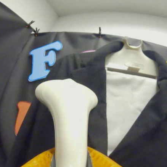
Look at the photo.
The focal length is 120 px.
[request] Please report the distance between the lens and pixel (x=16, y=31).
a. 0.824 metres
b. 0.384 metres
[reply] a. 0.824 metres
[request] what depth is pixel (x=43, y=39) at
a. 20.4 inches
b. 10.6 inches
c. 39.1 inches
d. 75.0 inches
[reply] c. 39.1 inches
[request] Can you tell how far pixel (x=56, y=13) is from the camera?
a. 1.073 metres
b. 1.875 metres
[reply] b. 1.875 metres
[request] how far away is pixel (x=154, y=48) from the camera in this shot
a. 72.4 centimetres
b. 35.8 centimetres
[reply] a. 72.4 centimetres
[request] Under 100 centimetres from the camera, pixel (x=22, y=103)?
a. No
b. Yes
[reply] b. Yes
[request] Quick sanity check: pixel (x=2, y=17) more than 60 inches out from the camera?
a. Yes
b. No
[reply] b. No
